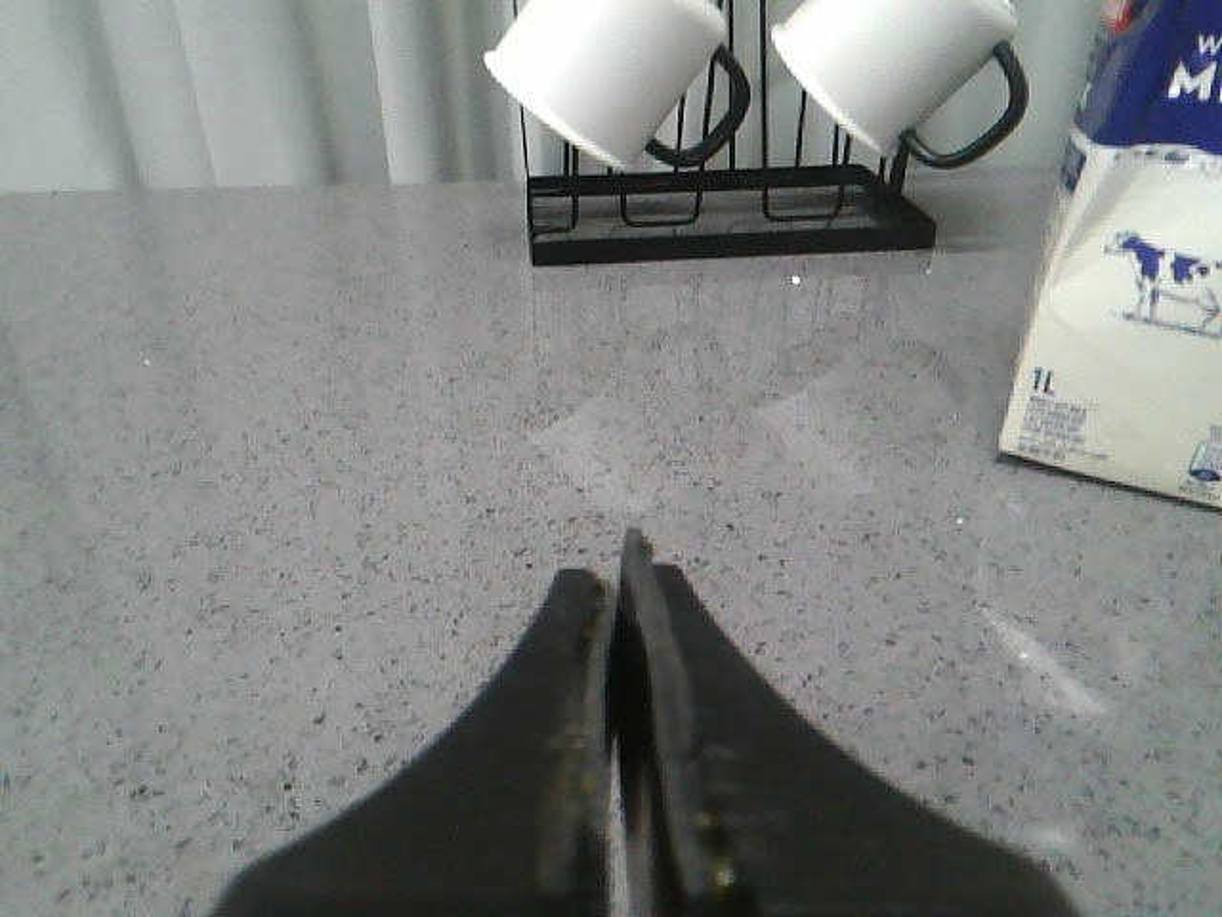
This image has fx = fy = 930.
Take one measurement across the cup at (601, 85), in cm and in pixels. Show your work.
Physical span ≈ 12.7 cm
Edge pixels: (503, 85), (747, 85)
Apparent span = 747 - 503 = 244 px
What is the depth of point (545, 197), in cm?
61.9
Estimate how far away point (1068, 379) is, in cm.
30.9
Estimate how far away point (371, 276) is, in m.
0.506
